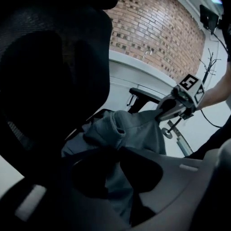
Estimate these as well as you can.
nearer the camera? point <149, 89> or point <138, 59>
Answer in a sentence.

Point <149, 89> is closer.

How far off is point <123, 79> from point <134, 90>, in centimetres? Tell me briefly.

Best guess: 14.1 centimetres.

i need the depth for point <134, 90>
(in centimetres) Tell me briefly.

34.5 centimetres from the camera.

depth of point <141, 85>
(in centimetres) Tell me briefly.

46.2 centimetres.

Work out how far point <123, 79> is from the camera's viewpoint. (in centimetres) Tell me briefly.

Depth: 42.3 centimetres.

